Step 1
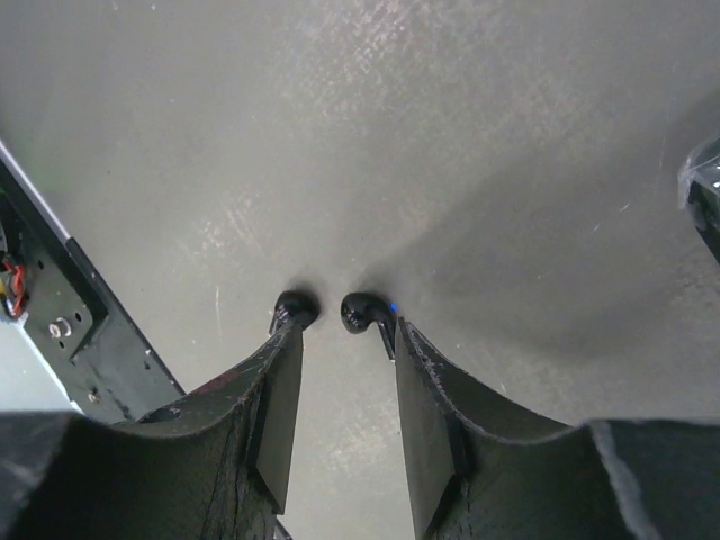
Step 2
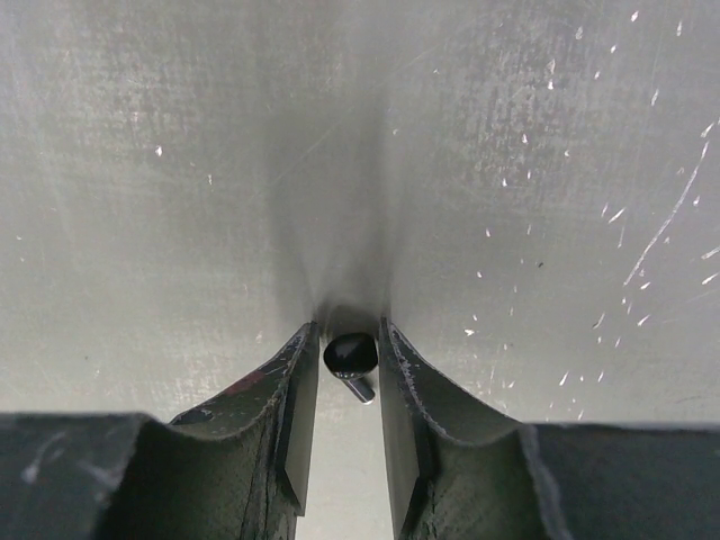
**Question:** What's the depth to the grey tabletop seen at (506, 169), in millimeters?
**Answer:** 123 millimeters

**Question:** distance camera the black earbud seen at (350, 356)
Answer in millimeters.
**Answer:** 150 millimeters

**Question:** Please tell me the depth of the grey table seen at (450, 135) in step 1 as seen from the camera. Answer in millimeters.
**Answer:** 135 millimeters

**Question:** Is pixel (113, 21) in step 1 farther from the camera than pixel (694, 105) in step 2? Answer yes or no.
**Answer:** Yes

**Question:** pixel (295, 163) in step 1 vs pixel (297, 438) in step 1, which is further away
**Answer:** Pixel (297, 438) in step 1

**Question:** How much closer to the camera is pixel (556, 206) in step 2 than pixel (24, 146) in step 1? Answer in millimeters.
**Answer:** 124 millimeters

